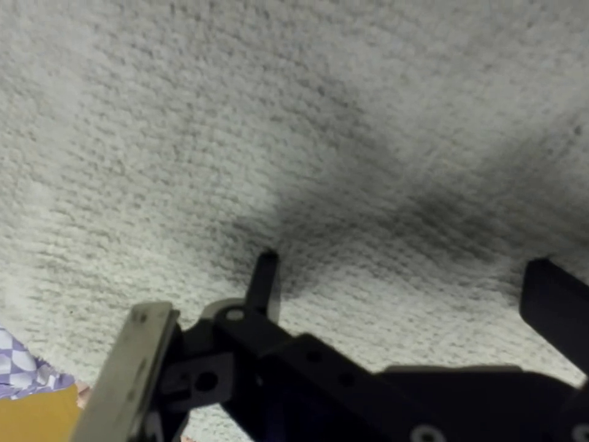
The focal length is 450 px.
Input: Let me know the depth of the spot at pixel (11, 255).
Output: Approximately 6.2 in.
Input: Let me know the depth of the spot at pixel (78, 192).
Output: Approximately 5.7 in.
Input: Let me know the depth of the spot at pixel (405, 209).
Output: Approximately 5.3 in.
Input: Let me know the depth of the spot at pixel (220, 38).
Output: Approximately 4.7 in.
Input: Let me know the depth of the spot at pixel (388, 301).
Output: Approximately 5.8 in.
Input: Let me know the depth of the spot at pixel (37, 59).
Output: Approximately 4.9 in.
